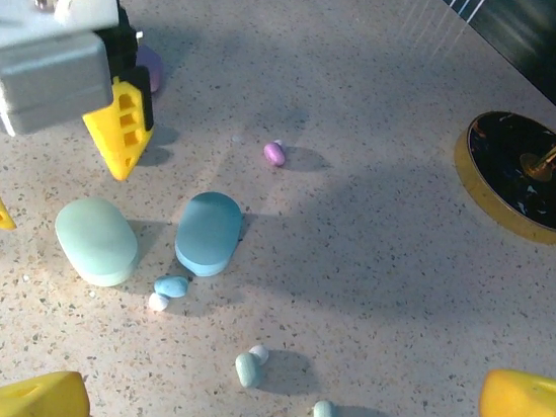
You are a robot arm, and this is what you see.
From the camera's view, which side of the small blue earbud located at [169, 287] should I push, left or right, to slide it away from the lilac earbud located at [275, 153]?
right
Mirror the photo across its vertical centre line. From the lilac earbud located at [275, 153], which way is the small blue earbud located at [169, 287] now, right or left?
right
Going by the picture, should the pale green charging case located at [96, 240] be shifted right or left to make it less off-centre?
right
